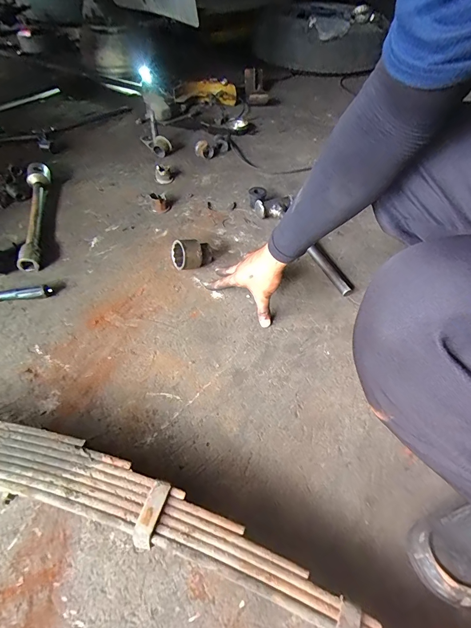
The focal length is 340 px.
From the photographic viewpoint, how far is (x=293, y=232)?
506 mm

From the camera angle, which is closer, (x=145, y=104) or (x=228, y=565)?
(x=228, y=565)

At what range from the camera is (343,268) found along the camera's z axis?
2.566 feet

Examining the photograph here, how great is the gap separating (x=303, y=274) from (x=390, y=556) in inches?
20.66

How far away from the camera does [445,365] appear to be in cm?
18.0

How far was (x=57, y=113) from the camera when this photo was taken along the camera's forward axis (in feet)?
4.34

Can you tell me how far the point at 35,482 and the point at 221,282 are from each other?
1.415ft

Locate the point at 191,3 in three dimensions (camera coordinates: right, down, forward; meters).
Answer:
(-0.153, -1.085, 1.174)

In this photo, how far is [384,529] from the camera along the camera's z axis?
44.1 centimetres

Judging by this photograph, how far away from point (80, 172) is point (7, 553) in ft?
3.09

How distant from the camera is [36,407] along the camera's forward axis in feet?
1.74

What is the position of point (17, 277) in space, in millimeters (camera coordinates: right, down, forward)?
(-453, -75, 701)

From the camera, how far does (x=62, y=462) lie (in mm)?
415

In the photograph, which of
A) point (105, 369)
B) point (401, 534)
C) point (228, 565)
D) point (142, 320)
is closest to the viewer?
point (228, 565)

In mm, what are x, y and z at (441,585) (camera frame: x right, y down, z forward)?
(229, 303, 375)

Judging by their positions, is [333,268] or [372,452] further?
[333,268]

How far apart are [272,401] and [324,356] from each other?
0.14 m

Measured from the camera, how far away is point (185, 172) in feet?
3.41

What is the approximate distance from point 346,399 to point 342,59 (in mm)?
1868

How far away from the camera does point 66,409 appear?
20.90 inches

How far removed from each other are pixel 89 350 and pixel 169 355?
0.473 ft

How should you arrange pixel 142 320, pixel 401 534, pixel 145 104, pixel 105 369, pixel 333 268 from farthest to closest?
pixel 145 104 > pixel 333 268 > pixel 142 320 > pixel 105 369 > pixel 401 534

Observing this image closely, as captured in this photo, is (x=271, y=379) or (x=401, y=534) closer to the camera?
(x=401, y=534)
